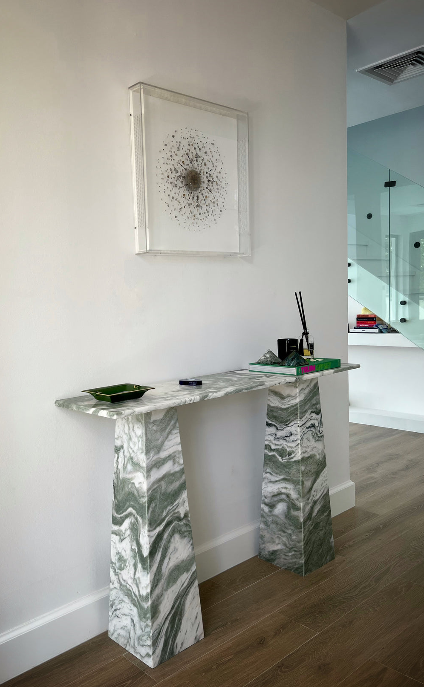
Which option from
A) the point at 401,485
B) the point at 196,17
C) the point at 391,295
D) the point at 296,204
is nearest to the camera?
the point at 196,17

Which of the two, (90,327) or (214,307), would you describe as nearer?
(90,327)

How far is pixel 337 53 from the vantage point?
2954mm

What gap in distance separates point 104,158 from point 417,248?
3054 millimetres

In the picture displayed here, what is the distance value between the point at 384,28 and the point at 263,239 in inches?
61.4

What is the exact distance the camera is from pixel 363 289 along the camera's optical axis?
473 centimetres

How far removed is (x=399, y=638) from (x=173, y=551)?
84 cm

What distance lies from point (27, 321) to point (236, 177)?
3.75ft

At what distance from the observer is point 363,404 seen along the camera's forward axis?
5.48m

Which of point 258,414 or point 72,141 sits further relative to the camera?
point 258,414

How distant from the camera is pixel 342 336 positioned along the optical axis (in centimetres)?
308

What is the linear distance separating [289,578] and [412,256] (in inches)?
114

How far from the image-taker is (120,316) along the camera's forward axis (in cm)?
204

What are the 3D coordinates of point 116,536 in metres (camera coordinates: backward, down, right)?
(-1.89, 0.67, -0.33)

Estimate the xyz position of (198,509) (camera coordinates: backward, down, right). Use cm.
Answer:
(-233, 71, -6)

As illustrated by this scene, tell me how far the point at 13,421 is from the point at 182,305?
0.83 m

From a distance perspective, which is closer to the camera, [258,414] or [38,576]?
[38,576]

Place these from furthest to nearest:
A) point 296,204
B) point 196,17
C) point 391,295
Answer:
point 391,295 > point 296,204 > point 196,17

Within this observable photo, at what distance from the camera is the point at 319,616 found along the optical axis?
2.02 meters

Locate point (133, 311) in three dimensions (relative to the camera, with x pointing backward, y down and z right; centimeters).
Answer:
(-208, -12, -30)

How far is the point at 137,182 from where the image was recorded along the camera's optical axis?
79.6 inches

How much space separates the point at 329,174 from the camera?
2942 mm

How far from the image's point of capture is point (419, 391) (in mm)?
4994
